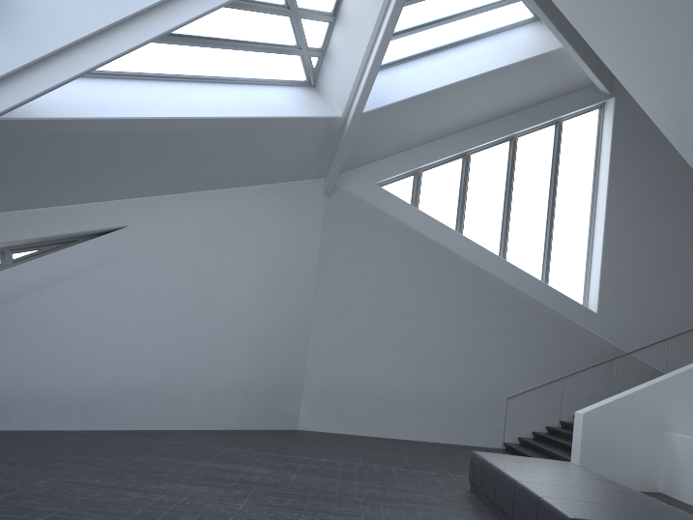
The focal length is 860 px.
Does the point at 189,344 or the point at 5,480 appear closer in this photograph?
the point at 5,480

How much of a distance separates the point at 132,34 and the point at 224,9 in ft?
11.2

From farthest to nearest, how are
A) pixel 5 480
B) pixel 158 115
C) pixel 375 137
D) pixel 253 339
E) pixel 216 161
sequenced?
pixel 375 137
pixel 253 339
pixel 216 161
pixel 158 115
pixel 5 480

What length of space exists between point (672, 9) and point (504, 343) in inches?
457

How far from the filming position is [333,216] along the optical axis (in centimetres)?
2066

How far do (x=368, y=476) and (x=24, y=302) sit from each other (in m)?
6.06

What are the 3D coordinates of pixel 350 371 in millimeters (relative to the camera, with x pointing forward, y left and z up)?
(20421, -94, -2665)

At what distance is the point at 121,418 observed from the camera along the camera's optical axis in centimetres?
1540

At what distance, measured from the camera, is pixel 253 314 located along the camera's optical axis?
18.5 meters

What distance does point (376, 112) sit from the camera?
19.4 metres

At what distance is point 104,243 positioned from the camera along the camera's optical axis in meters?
15.1

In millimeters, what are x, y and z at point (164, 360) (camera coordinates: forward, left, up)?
(16266, 3442, -1897)

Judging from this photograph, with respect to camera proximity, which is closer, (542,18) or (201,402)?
(201,402)

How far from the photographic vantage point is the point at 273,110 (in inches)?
672

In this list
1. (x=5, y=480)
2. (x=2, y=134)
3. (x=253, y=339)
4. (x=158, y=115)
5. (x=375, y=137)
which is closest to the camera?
(x=5, y=480)

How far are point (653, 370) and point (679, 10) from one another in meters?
13.6

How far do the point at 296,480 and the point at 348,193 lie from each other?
1044cm

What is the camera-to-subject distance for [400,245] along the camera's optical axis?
2105 cm

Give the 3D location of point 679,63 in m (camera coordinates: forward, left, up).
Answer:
(12.58, -4.90, 2.89)

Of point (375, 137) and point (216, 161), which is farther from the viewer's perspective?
point (375, 137)

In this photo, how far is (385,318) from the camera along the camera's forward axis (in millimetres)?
20774

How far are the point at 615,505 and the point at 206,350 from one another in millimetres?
10625

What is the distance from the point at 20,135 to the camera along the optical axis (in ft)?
41.3
